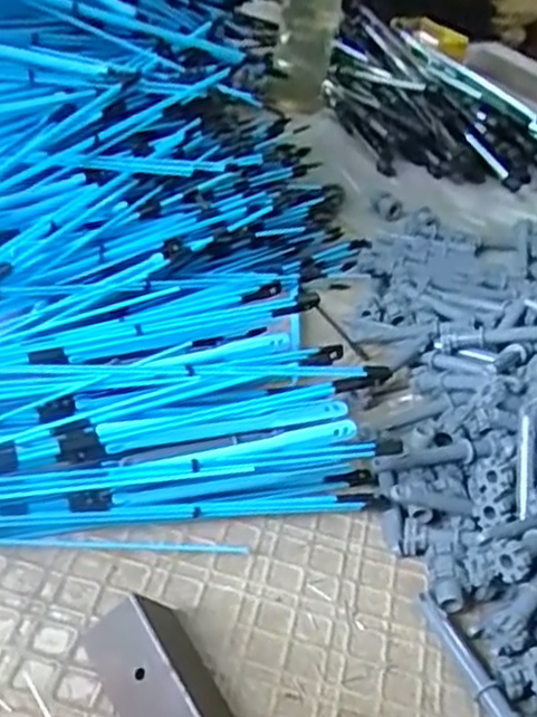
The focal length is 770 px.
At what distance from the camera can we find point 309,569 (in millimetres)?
426

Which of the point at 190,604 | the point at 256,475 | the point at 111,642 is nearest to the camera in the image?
the point at 111,642

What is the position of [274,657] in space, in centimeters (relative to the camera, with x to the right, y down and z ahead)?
(0.3, 15.1, 37.2)

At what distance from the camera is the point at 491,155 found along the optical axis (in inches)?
36.23

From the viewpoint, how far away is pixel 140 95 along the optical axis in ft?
2.026

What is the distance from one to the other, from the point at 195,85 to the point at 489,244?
13.57 inches

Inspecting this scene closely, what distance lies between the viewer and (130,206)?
59.2 cm

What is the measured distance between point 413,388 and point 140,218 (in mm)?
238

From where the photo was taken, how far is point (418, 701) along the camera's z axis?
1.199 feet

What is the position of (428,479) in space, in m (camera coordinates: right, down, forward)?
(0.099, 0.076, 0.475)

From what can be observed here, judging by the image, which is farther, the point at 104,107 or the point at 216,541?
the point at 104,107

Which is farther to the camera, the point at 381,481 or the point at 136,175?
the point at 136,175

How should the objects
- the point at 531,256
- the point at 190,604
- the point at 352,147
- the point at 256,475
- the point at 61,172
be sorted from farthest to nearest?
the point at 352,147
the point at 531,256
the point at 61,172
the point at 256,475
the point at 190,604

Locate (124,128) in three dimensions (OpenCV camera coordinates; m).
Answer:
(-0.105, -0.164, 0.597)

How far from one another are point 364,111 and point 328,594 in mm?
710

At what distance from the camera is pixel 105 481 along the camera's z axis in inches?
16.07

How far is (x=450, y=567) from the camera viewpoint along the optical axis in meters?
0.424

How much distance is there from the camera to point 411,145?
0.944 m

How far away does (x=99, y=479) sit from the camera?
1.336 ft

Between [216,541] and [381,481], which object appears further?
[381,481]

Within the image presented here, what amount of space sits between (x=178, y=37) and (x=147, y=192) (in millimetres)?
127

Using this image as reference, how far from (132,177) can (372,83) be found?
51.2 cm

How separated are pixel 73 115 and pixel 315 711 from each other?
0.438 m
